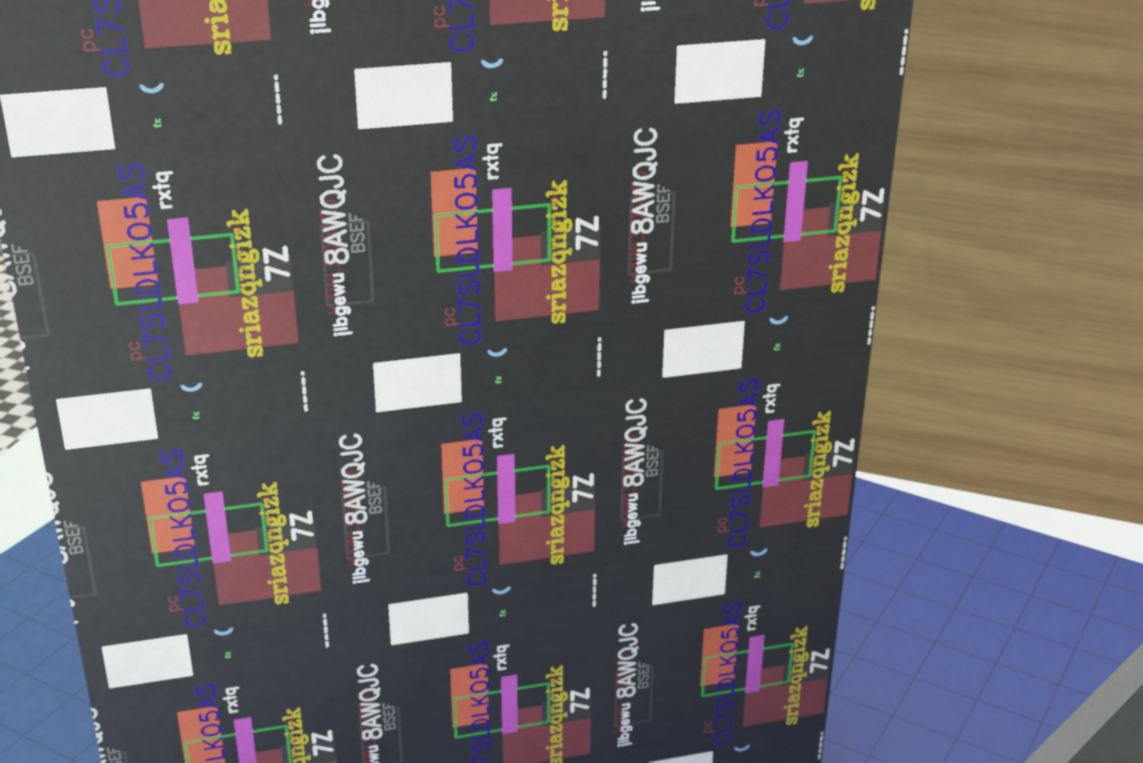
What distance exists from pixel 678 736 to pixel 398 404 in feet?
0.46

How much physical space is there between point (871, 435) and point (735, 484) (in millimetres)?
542

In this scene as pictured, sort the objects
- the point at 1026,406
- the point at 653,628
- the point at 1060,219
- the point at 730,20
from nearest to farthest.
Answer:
the point at 730,20, the point at 653,628, the point at 1060,219, the point at 1026,406

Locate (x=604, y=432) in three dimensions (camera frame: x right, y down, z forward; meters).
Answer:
(0.008, 0.013, 0.382)

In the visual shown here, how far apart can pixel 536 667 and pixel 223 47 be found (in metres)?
0.19

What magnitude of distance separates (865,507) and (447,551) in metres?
0.27

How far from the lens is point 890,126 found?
36.0 centimetres

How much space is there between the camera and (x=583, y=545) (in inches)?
15.68

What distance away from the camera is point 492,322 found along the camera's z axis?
0.36m

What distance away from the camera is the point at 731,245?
14.37 inches

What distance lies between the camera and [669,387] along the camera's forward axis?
0.38 m

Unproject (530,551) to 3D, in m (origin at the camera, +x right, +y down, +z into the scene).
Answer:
(-0.010, 0.043, 0.395)

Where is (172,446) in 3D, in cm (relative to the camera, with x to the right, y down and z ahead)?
(-9.1, 1.5, 35.5)

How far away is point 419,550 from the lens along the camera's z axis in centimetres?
38.6

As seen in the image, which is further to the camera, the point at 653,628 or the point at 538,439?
the point at 653,628

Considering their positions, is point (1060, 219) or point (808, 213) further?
point (1060, 219)

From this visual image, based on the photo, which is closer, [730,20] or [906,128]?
[730,20]

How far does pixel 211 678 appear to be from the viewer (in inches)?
15.35

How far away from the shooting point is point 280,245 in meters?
0.34

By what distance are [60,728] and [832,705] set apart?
25.0 centimetres

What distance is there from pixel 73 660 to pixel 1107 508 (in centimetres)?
60.4

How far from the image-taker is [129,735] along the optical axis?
392 mm

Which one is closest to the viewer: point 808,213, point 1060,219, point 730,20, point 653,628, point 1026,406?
point 730,20
